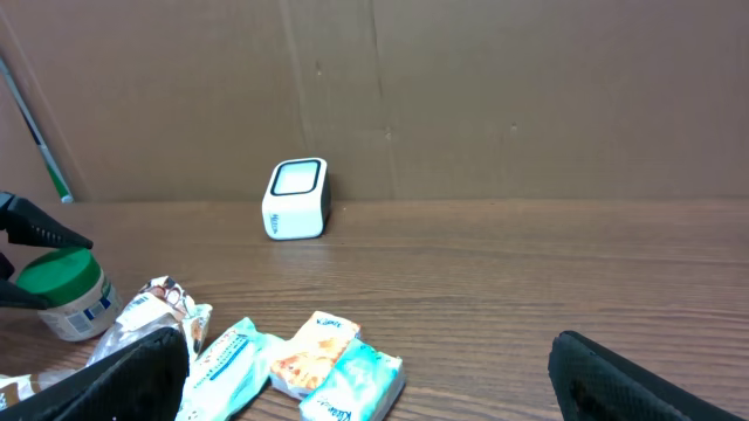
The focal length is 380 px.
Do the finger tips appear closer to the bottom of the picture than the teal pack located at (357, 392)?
no
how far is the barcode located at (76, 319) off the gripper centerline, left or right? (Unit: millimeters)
313 mm left
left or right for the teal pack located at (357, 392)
left
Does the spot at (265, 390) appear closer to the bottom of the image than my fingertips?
yes
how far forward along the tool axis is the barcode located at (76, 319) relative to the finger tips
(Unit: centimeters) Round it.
24 cm
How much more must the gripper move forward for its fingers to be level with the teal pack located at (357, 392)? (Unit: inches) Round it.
5 in
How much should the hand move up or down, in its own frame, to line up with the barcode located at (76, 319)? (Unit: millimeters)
200 mm down
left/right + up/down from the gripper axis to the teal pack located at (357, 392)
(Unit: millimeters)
11 mm left / 164 mm down
